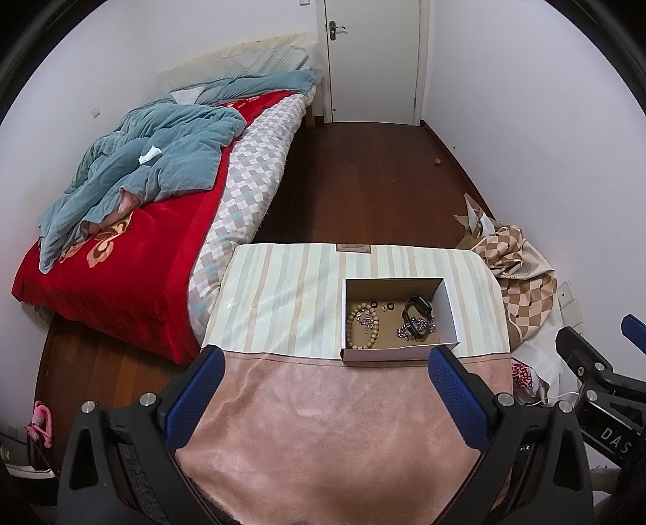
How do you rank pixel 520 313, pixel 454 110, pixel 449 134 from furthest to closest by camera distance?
pixel 449 134
pixel 454 110
pixel 520 313

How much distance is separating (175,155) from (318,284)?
0.622 meters

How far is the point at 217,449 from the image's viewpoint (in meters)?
0.296

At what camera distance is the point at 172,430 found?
58mm

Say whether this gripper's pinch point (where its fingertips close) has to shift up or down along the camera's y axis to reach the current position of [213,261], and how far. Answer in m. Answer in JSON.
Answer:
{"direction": "up", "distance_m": 0.063}

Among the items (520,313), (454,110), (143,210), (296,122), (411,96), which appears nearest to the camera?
(143,210)

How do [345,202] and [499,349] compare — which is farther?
[345,202]

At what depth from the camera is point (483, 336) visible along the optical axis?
38.7 centimetres

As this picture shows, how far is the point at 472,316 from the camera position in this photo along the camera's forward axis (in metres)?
0.414

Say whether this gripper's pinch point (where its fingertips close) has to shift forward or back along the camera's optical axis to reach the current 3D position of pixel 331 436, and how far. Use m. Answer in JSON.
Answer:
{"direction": "forward", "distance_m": 0.185}

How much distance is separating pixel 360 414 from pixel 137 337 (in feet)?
2.037

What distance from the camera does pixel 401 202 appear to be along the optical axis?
1.295 metres

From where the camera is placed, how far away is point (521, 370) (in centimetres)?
56.7

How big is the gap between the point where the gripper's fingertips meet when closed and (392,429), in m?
0.293

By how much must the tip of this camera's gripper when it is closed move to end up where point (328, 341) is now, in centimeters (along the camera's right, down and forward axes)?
(0.5, 7.9, 27.8)

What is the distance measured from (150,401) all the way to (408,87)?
2.484 metres

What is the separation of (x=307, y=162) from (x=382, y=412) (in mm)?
1617

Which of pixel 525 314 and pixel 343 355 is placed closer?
pixel 343 355

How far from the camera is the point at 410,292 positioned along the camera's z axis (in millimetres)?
423

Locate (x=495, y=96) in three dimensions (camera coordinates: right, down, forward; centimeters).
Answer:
(88.5, -93.0, 80.4)

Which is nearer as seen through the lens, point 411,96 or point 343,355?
point 343,355

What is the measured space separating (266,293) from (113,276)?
16.58 inches

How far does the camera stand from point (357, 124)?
199.1cm

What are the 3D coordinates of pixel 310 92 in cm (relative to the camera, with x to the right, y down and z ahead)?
(-10.7, -126.4, 137.4)

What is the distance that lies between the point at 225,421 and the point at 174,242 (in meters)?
0.395

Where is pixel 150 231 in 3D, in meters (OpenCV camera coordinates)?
(-0.458, -0.114, 0.522)

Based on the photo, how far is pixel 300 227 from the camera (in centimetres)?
120.8
